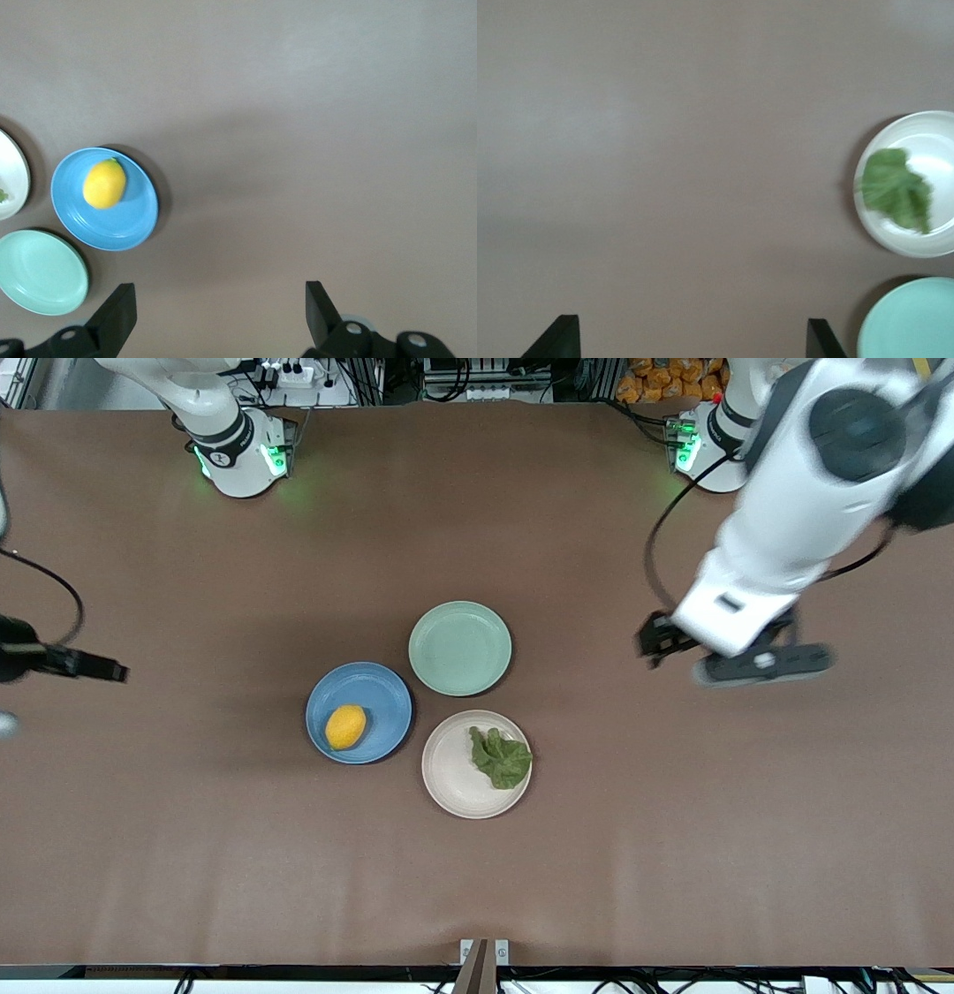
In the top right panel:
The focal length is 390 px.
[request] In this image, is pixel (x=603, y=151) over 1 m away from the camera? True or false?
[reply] false
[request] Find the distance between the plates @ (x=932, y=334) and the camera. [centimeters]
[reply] 53.9 cm from the camera.
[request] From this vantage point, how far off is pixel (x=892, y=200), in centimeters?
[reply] Around 50.9 cm.
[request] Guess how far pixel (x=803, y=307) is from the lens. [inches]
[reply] Around 21.7 in.
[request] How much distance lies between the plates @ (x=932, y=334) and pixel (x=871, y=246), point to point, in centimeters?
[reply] That's roughly 15.4 cm.
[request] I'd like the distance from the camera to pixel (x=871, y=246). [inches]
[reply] Close to 21.4 in.
